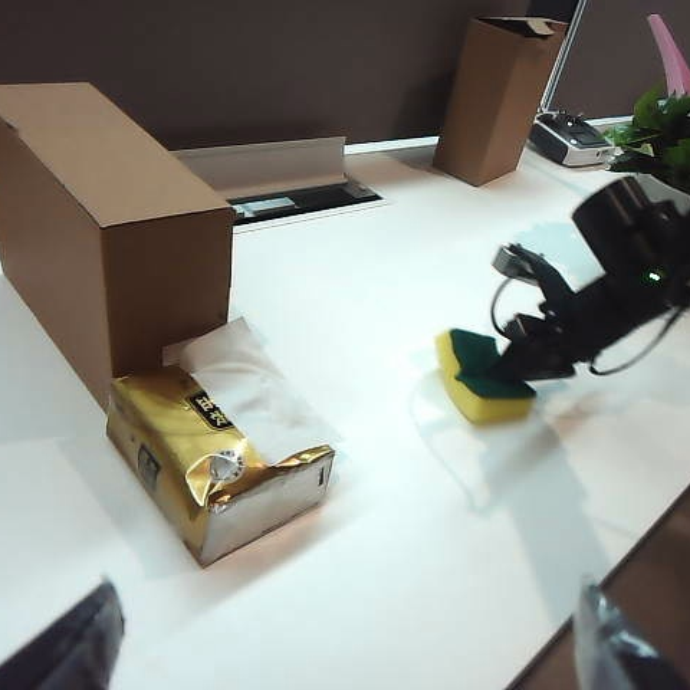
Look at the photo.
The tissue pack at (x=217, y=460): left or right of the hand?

Left

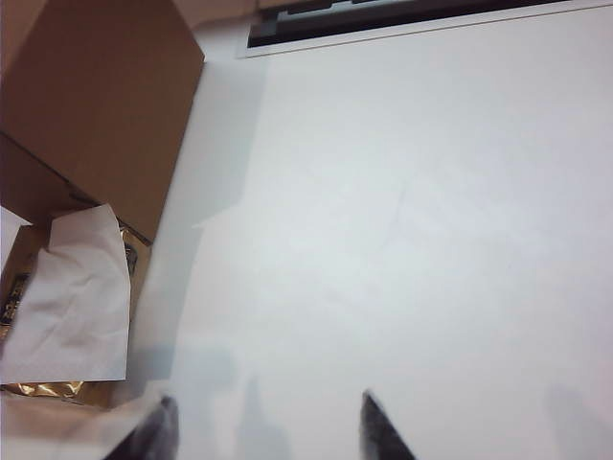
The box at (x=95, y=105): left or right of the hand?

Left

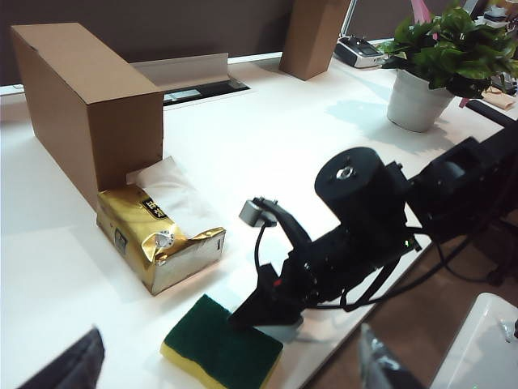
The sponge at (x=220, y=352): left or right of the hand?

Left

